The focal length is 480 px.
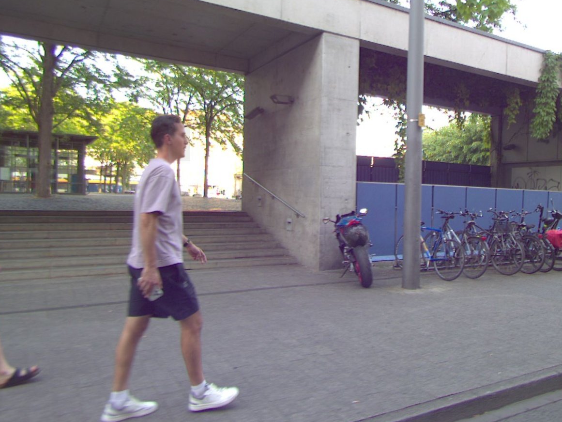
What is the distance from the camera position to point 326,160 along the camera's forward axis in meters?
8.67

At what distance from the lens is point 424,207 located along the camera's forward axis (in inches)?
388

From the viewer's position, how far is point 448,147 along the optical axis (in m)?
35.8

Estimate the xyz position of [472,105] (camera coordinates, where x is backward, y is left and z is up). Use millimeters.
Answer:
(-15303, -6434, 3402)

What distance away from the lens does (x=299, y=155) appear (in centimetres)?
918

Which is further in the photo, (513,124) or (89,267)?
(513,124)

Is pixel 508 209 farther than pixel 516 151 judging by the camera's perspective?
No

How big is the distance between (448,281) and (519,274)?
5.34 feet

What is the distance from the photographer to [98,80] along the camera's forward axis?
3012 centimetres

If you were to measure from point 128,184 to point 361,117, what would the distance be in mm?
8368

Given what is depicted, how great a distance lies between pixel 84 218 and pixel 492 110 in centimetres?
1303

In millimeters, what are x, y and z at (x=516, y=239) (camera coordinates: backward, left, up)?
(-8240, -4289, -505)

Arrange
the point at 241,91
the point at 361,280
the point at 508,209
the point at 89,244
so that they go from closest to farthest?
the point at 361,280, the point at 89,244, the point at 508,209, the point at 241,91

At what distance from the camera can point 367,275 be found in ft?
23.4

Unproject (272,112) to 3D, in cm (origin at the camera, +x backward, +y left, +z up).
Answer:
(-1032, 15, 204)

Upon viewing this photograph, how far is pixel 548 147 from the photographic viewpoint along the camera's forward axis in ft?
46.1

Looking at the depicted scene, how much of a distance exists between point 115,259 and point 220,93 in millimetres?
27909

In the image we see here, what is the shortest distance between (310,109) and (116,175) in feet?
20.4

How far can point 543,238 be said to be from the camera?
856 centimetres

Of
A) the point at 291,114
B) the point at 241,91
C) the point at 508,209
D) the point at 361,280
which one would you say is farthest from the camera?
the point at 241,91

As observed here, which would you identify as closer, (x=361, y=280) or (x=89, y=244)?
(x=361, y=280)

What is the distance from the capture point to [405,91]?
23.2ft

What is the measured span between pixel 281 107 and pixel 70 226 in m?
4.57
